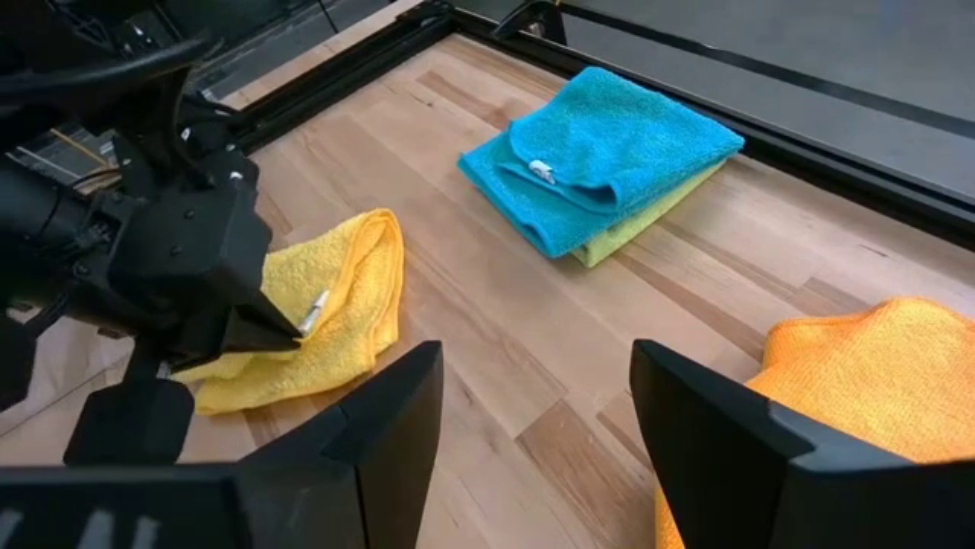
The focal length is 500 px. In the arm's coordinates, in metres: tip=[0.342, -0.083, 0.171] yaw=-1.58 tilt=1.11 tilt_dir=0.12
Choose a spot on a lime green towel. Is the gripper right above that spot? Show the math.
Lime green towel: pixel (648, 214)
Going straight down, the gripper lands: below the picture
Gap right in the picture: about 0.058 m
Gap up in the picture: about 0.213 m
Picture right, in the arm's axes = (cos(yaw), sin(yaw)) = (cos(-1.58), sin(-1.58)) = (-0.009, -1.000)
Picture up, in the arm's axes = (-sin(yaw), cos(yaw)) = (1.000, -0.009)
Move = gap right * picture right + gap up * picture up = 0.058 * (-0.009, -1.000) + 0.213 * (1.000, -0.009) = (0.212, -0.060) m
Goal = tip + move = (0.342, -0.083) + (0.212, -0.060) = (0.554, -0.143) m
Distance to move = sqrt(0.212^2 + (-0.060)^2) = 0.220 m
Lined up (within 0.02 m)? 0.220 >= 0.02, so no
